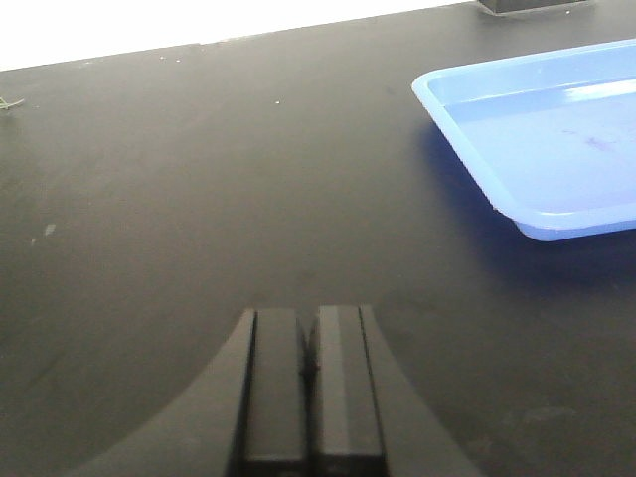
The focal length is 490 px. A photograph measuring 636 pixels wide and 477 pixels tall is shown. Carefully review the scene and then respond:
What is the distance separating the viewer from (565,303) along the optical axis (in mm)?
268

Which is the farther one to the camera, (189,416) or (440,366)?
(440,366)

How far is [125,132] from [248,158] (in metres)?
0.172

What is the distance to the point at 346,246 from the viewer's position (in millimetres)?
330

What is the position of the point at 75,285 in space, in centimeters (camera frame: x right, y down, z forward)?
(-15.9, 4.6, 33.4)

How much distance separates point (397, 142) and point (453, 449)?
385 mm

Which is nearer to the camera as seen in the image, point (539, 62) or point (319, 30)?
point (539, 62)

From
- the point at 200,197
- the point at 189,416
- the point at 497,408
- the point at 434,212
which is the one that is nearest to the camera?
the point at 189,416

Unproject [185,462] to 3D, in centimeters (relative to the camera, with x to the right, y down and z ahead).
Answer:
(-1.6, 3.2, 6.4)

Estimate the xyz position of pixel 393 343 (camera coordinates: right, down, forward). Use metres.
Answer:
(0.045, 0.067, 0.262)

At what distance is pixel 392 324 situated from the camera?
27.2 centimetres

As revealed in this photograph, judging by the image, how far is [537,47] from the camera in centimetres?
58.6

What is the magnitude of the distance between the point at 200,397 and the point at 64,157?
1.606 feet

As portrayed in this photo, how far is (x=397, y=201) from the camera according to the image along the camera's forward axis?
0.365 meters

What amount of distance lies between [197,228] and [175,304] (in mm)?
80

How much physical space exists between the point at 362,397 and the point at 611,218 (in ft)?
0.838

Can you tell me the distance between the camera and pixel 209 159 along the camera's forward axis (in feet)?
1.510

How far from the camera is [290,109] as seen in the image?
53.0 cm

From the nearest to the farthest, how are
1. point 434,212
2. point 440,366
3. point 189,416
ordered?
point 189,416 < point 440,366 < point 434,212

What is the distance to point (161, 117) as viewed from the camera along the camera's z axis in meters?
0.557

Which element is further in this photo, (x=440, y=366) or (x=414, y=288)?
(x=414, y=288)

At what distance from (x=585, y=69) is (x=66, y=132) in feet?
1.801

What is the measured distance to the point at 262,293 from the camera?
30.5 centimetres
